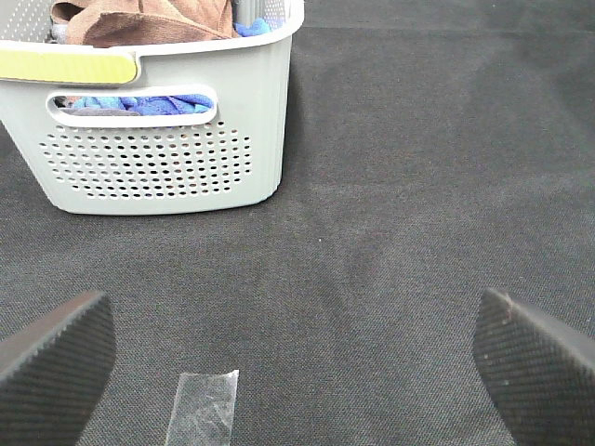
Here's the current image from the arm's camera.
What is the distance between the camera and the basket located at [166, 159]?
I'd estimate 15.3 inches.

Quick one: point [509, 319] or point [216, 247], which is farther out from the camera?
Point [216, 247], I'd say.

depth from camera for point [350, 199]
Around 18.3 inches.

